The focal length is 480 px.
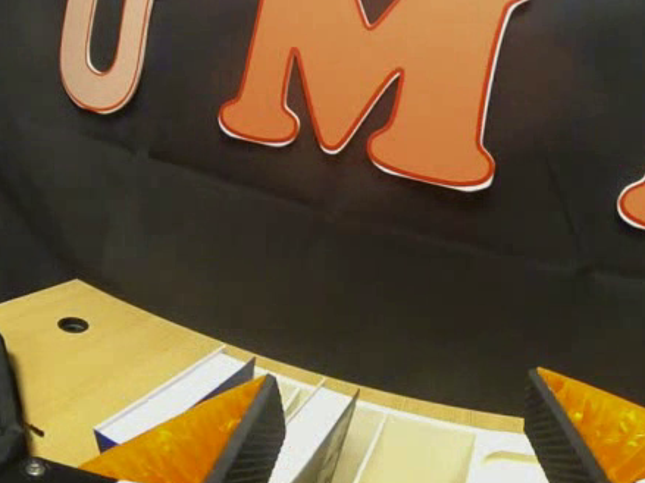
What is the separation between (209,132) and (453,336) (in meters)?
0.461

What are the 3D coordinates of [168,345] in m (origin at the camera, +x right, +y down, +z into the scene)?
(-0.254, 0.196, 0.726)

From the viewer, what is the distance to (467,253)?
0.546m

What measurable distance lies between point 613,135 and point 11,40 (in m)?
1.130

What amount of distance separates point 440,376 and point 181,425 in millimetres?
576

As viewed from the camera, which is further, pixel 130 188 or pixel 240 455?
pixel 130 188

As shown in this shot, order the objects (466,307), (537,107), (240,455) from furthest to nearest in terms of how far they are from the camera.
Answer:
(466,307) → (537,107) → (240,455)

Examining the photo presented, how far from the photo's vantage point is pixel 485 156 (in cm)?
49.3

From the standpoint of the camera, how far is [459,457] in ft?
1.182

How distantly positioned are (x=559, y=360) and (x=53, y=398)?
26.29 inches

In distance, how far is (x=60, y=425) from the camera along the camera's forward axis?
1.539 ft

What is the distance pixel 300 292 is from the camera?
67.0cm

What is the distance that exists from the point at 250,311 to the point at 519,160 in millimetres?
465

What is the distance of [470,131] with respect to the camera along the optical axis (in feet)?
1.601

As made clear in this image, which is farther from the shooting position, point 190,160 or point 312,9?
point 190,160

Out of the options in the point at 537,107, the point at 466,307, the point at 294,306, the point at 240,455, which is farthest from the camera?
the point at 294,306

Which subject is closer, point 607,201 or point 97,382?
point 607,201

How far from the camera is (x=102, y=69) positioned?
0.688 m

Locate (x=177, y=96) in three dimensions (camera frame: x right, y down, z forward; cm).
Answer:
(-21.9, -23.3, 63.7)

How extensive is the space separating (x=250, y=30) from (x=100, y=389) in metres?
0.581

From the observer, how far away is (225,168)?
643 mm

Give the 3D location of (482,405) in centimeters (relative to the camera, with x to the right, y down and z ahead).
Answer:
(22.4, 28.1, 62.6)

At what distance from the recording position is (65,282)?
2.857ft
